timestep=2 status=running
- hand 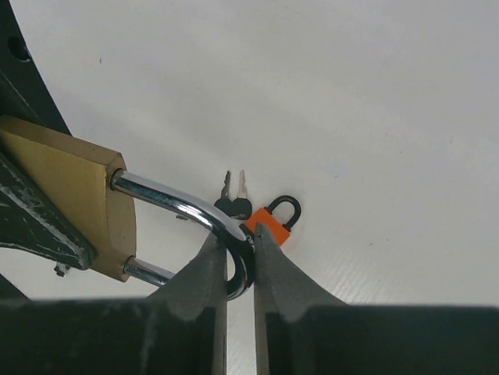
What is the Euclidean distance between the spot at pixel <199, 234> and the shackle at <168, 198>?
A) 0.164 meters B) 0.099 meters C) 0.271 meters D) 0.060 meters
C
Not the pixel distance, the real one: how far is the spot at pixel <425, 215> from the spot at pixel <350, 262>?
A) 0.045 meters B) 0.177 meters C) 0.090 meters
C
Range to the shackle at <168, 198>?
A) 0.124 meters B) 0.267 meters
A
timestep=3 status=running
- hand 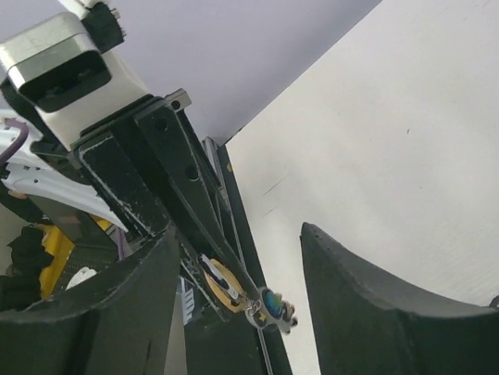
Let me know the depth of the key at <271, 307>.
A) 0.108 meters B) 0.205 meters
B
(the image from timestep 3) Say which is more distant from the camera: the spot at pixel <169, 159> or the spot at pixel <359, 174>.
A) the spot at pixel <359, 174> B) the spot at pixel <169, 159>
A
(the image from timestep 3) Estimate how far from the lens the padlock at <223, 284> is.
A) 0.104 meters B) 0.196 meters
B
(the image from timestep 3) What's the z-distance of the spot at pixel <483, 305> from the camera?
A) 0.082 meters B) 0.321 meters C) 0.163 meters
B
